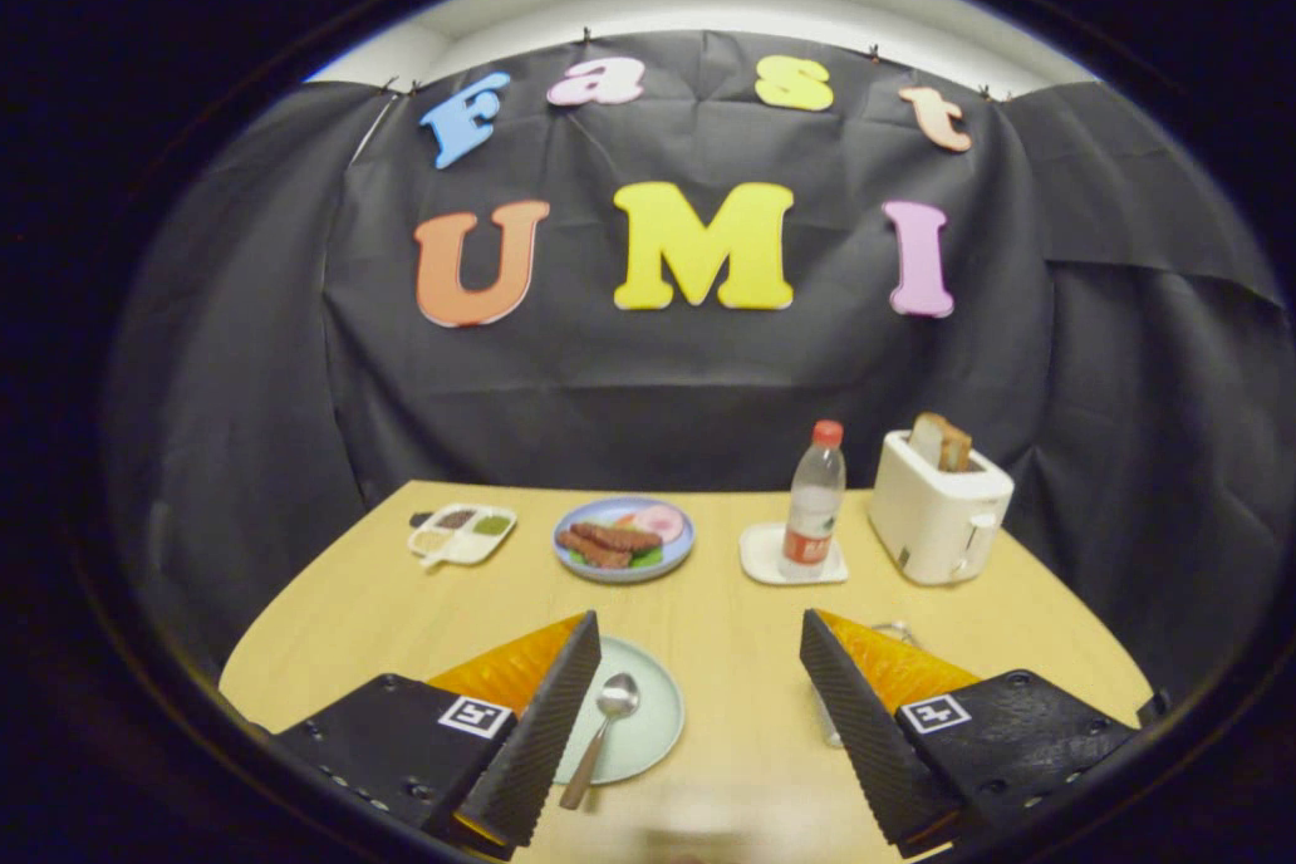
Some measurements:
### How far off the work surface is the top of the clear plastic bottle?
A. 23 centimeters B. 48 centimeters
A

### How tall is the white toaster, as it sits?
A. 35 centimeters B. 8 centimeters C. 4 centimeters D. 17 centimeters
D

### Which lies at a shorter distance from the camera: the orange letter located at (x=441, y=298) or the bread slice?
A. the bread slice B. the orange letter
A

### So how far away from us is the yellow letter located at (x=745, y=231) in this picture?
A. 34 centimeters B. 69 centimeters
B

